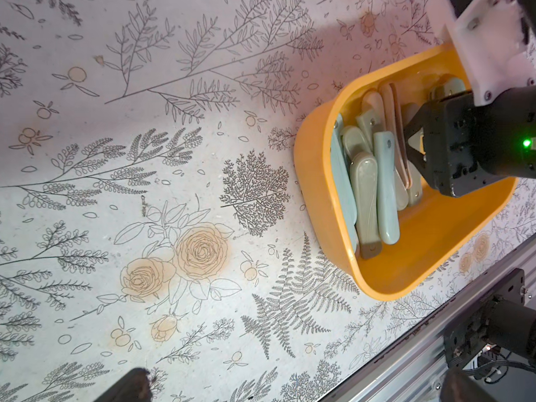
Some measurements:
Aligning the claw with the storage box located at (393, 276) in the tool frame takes 3.2 in right and 3.0 in down.
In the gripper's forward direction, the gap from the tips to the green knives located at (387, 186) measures 7.2 in.
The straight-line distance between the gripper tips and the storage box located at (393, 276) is 7.2 in.
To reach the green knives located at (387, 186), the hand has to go right.
